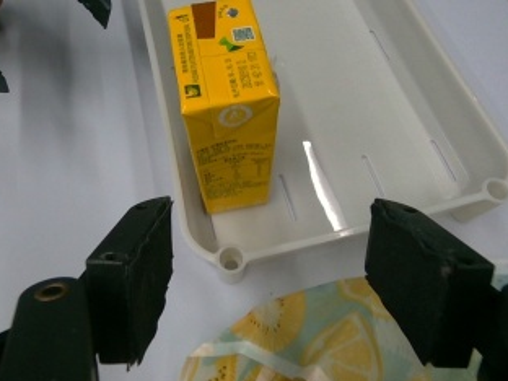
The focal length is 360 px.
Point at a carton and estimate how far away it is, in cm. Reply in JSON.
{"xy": [225, 106], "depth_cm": 14.5}
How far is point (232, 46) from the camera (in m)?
0.157
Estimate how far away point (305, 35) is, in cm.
31.1
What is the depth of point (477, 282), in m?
0.067
